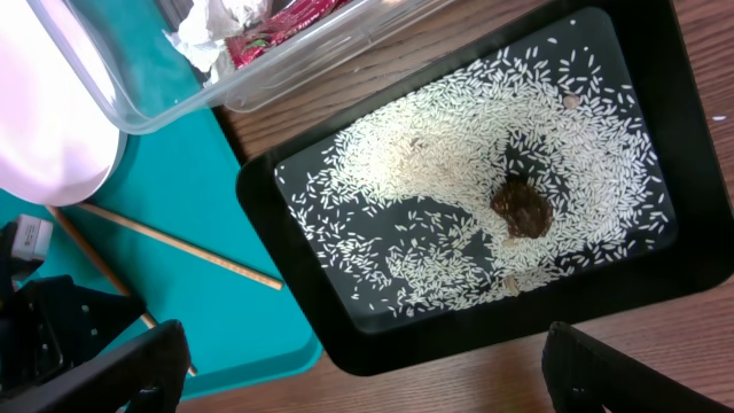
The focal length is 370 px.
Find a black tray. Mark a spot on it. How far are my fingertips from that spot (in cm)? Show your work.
Where the fingertips would meet: pixel (362, 341), depth ≈ 9.5 cm
Black tray: pixel (684, 269), depth ≈ 24.2 cm
Ahead = object depth - fingertip depth = 24.2 - 9.5 = 14.7 cm
Right of the fingertips ≈ 21.1 cm
Down from the fingertips ≈ 0.7 cm
Total distance = √(ahead² + right² + down²) = √(14.7² + 21.1² + 0.7²) = 25.7 cm
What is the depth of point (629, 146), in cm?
23.7
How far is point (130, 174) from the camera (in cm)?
32.7
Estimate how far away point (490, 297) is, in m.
0.289
